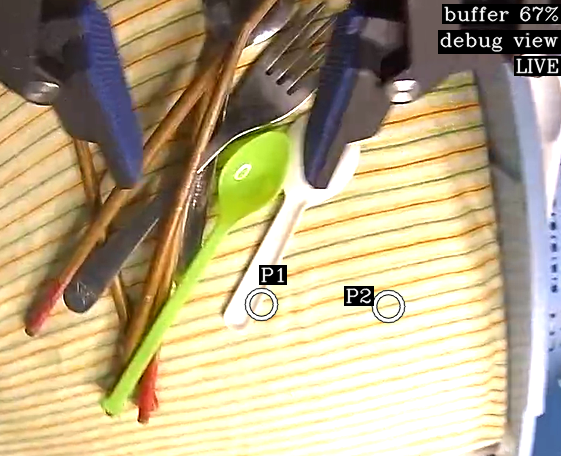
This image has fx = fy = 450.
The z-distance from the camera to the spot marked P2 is 20.9 centimetres.
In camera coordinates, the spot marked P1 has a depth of 20.8 centimetres.
